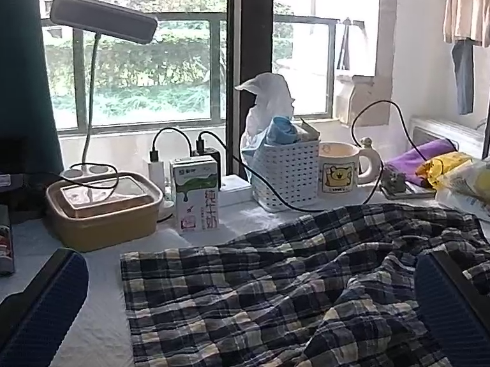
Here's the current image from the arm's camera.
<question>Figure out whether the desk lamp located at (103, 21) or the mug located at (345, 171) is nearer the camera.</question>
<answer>The desk lamp</answer>
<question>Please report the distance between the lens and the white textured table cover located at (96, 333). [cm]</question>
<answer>34.4 cm</answer>
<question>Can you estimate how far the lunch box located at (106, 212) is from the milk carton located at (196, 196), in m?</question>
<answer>0.133 m</answer>
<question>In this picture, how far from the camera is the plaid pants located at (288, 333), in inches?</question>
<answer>14.0 in</answer>
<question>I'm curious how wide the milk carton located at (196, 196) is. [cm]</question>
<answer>6.8 cm</answer>
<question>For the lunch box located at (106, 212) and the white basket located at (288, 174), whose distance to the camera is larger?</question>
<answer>The white basket</answer>
